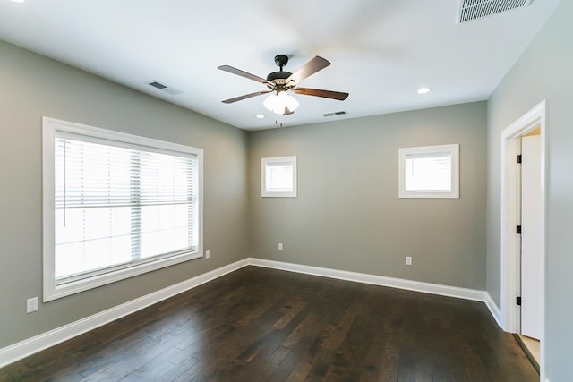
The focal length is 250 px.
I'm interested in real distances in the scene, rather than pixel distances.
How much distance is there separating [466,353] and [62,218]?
418 cm

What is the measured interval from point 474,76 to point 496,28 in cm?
94

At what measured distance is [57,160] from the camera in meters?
2.52

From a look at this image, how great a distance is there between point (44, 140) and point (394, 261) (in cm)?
469

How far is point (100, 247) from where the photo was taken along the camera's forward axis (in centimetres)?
289

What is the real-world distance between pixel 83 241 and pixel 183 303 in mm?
1446

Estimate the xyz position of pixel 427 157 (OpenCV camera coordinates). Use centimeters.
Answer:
(219, -53, 386)

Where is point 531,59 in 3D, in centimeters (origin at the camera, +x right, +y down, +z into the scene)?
(206, -111, 209)

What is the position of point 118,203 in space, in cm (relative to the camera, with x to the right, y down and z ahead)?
(-208, 15, 307)

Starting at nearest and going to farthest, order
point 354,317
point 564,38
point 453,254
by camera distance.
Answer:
1. point 564,38
2. point 354,317
3. point 453,254

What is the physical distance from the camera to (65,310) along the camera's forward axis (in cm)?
254

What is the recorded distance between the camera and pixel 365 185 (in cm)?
425

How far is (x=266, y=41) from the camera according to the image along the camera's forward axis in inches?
85.4

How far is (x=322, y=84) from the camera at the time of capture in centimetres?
303

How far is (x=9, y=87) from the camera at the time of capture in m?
2.20

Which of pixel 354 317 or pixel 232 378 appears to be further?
pixel 354 317

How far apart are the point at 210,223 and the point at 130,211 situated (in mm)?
1381

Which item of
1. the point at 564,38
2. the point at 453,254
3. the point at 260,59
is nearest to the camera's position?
the point at 564,38

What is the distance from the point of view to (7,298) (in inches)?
85.7

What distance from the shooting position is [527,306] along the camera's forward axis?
2582 mm

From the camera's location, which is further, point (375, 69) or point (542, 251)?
point (375, 69)

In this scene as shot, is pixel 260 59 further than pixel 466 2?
Yes

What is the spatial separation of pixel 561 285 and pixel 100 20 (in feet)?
12.3
